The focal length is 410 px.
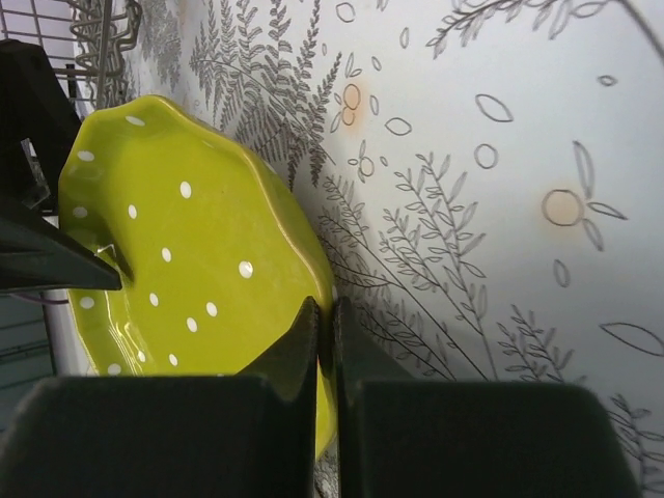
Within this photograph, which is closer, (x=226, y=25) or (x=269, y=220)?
(x=269, y=220)

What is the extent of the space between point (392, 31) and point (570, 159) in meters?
0.06

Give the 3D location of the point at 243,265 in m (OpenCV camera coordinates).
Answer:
(-0.038, 0.005, 0.175)

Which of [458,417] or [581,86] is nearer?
[458,417]

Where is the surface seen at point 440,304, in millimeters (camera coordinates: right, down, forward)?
(32, 15, 120)

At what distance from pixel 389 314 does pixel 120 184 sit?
157 millimetres

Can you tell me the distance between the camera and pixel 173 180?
18.7cm

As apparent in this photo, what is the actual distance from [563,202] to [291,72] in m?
0.12

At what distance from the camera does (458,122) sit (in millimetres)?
105

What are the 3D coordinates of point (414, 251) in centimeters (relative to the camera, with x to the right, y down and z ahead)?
(2.5, -0.1, 12.5)

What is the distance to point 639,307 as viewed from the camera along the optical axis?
0.08m

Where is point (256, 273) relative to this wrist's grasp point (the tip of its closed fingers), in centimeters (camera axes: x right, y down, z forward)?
(-3.0, -1.1, 2.1)

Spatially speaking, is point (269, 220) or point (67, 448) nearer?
point (67, 448)

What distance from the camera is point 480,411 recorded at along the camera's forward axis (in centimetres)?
3.2

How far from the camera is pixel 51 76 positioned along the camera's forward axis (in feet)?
0.75

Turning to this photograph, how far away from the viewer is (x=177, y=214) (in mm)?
192

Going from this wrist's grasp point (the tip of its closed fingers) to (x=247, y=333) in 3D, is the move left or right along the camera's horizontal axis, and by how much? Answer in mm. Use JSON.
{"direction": "left", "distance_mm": 37}

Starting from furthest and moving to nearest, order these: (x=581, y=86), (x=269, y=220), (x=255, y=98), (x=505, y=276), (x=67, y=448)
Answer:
(x=255, y=98) > (x=269, y=220) > (x=505, y=276) > (x=581, y=86) > (x=67, y=448)

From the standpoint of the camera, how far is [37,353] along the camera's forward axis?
222.4 centimetres

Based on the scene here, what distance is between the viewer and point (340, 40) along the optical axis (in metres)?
0.14

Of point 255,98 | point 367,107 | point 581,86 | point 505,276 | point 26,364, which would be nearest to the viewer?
point 581,86

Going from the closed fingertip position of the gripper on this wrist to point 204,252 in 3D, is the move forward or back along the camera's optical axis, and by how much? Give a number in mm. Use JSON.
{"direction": "forward", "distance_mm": 38}

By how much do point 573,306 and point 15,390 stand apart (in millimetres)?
2700

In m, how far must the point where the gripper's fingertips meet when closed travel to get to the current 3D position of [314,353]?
0.06

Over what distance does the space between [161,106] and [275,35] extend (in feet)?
0.18

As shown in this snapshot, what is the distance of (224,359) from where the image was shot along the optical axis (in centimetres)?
19.9

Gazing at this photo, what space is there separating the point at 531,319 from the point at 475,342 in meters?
0.02
